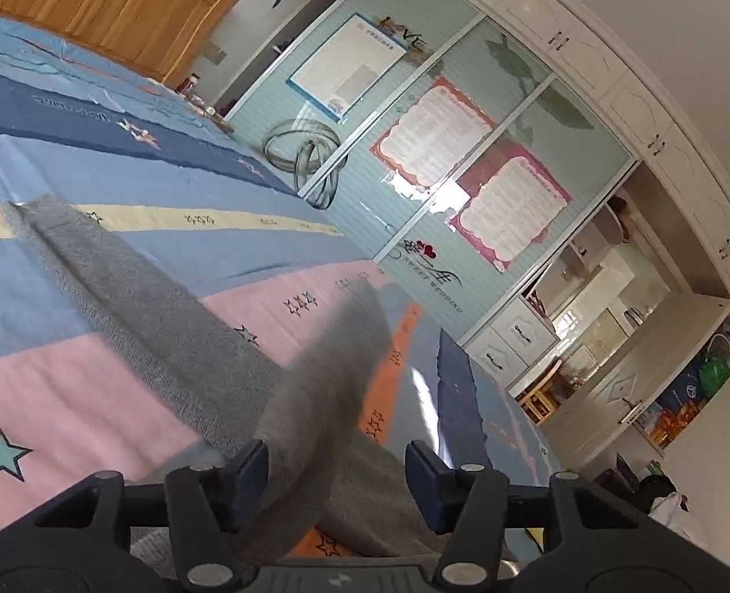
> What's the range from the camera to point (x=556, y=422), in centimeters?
317
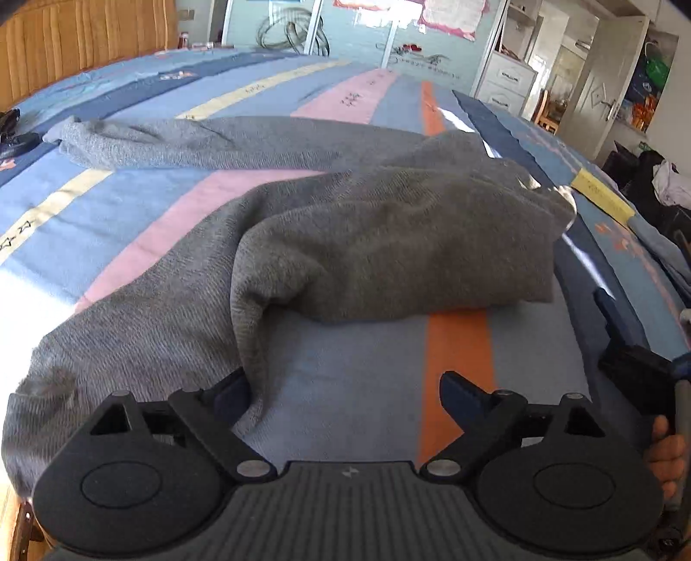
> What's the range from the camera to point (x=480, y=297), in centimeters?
21
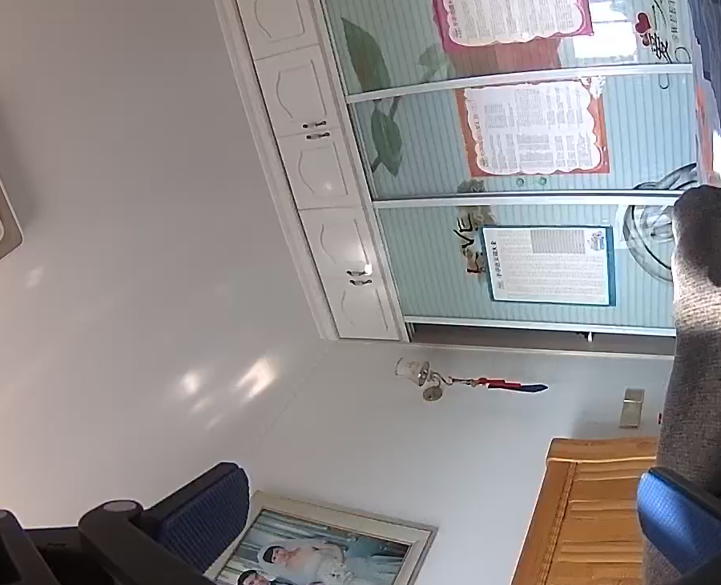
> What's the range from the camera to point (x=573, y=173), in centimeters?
251
